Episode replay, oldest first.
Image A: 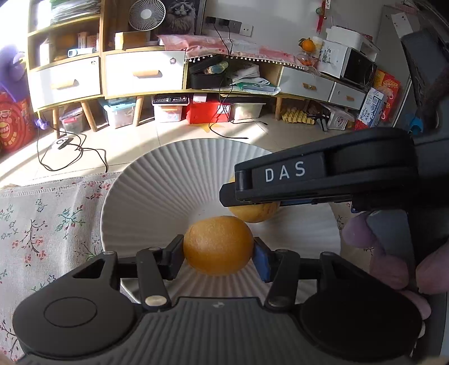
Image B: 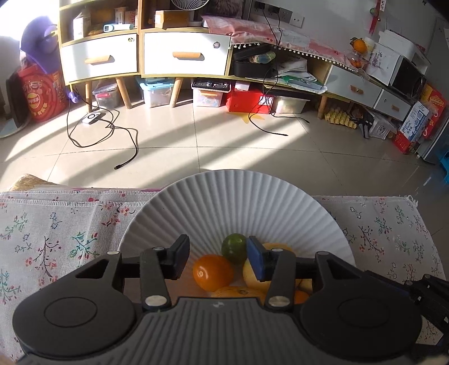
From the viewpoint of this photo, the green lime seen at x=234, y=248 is 17.1 centimetres away.
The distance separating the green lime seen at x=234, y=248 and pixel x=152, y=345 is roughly 13.4 centimetres.
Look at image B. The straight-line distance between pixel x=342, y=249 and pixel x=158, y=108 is 98.5 centimetres.
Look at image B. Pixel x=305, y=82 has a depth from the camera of 86.1 centimetres.
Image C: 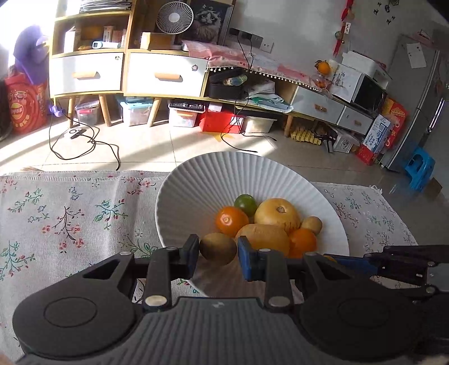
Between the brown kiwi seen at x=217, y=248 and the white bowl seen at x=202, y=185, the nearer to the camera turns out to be the brown kiwi.
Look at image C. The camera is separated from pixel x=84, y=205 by 19.3 centimetres.
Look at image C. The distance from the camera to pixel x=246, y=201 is 22.4 centimetres.
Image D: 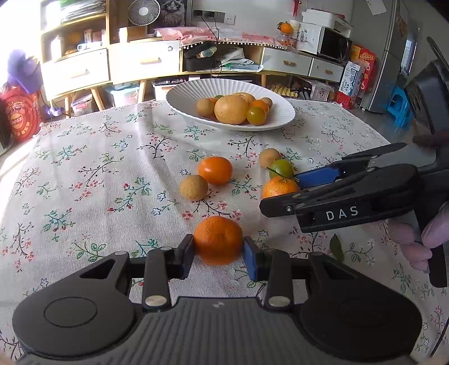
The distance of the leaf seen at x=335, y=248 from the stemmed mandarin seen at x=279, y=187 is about 8.2 centimetres.
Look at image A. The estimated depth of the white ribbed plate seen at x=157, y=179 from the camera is 20.1 centimetres.
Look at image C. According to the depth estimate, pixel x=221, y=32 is 93.3 centimetres from the camera.
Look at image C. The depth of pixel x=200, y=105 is 100.3 centimetres.
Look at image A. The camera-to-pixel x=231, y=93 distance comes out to 100.2 centimetres.
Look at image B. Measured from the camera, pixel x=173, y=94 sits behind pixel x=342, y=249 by 73.2 centimetres.
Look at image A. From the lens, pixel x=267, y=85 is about 100.8 centimetres away.
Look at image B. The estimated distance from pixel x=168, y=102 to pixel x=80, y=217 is 90.3 centimetres.
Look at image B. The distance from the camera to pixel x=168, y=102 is 95.1 centimetres.
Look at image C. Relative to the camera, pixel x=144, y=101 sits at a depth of 94.5 centimetres.
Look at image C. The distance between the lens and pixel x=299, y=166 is 109.0 centimetres.
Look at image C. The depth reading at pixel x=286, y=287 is 6.7 centimetres.
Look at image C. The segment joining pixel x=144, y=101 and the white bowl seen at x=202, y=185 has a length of 91.8 centimetres.
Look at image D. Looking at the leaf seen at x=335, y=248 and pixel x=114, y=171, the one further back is pixel x=114, y=171.
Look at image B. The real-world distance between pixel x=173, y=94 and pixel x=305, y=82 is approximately 64.5 centimetres.
